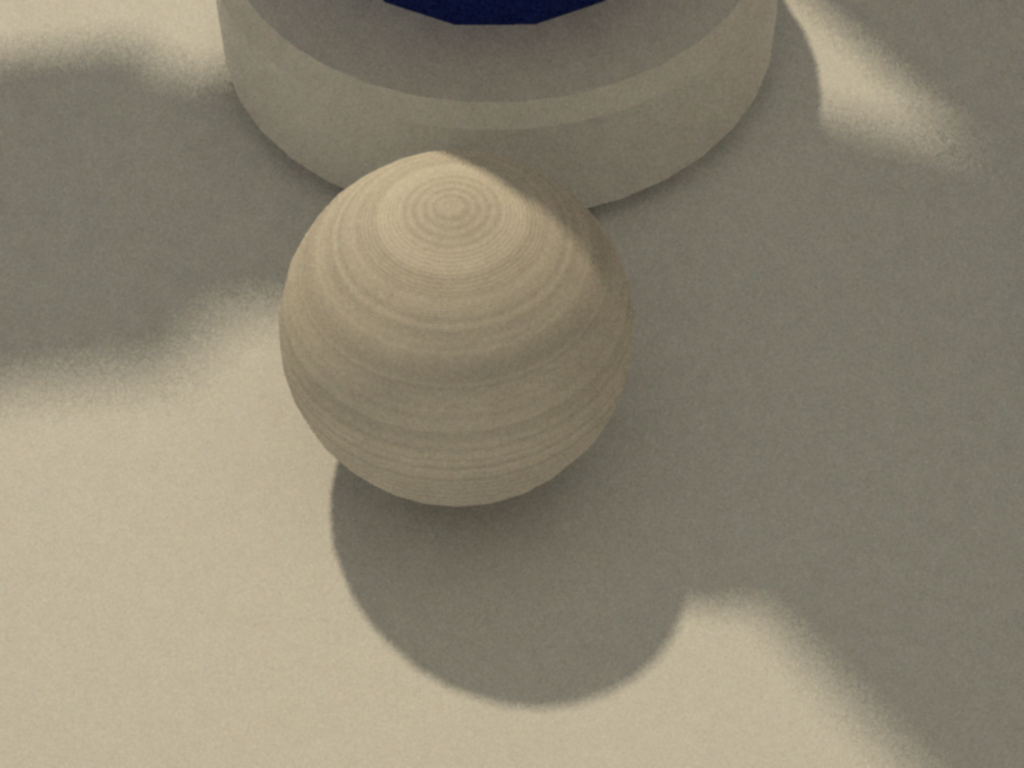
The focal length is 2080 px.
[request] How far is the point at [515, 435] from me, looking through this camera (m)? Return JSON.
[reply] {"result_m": 0.368}
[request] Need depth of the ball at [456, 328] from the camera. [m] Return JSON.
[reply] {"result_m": 0.359}
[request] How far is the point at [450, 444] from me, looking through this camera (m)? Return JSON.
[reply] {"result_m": 0.367}
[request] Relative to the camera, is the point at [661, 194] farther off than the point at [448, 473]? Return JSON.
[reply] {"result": true}
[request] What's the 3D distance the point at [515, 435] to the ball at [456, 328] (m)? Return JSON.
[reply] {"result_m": 0.023}
